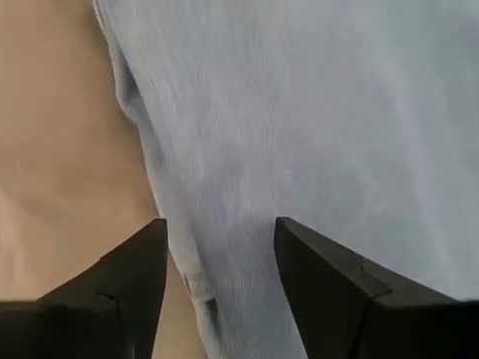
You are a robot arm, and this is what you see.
Estimate the camera's range to the beige garment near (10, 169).
a: 13.3 cm b: 27.6 cm
Answer: a
Estimate the camera's range to the blue cloth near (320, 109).
a: 12.7 cm b: 3.3 cm c: 6.5 cm d: 24.6 cm
Answer: a
If the gripper were to line up with the blue cloth, would it shift left or right?
a: left b: right
Answer: b
The beige garment is the target. How far do I shift sideways and vertically to align?
a: left by 8.8 cm / up by 1.3 cm b: right by 8.8 cm / up by 1.3 cm
Answer: a
